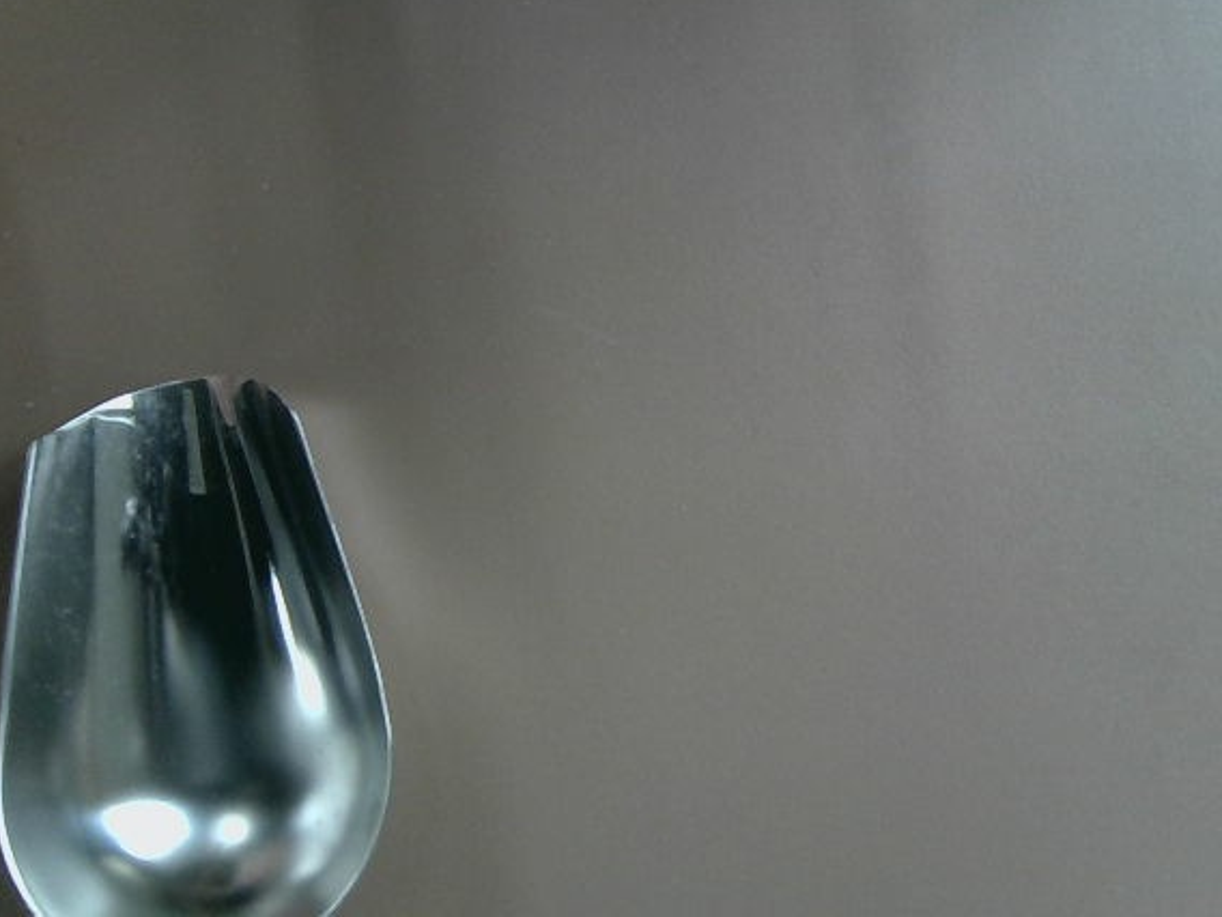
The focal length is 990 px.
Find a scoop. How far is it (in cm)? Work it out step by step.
Pixel: (194, 728)
Edges: (5, 647), (371, 647)
Size in pixels = 371 − 5 = 366 px
Real size ≈ 9.1 cm
Distance = focal length × real size / size in pixels = 990 × 9.1 / 366 = 24.6 cm
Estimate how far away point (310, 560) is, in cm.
26.9
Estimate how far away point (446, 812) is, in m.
0.289
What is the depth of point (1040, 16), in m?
0.286
